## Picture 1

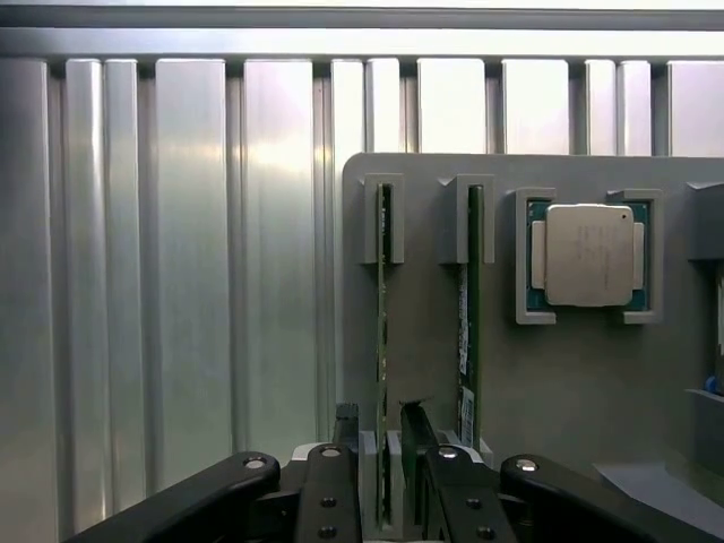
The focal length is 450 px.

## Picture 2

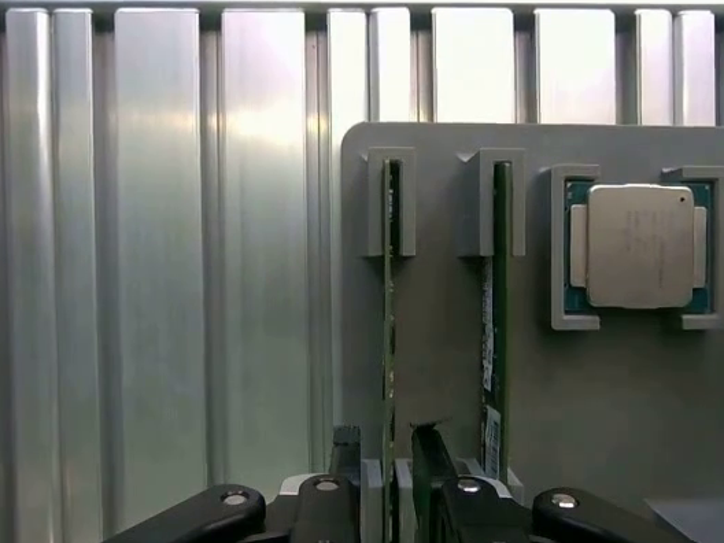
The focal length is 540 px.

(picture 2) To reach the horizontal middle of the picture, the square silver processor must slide left.
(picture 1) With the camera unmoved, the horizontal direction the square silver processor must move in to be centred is left.
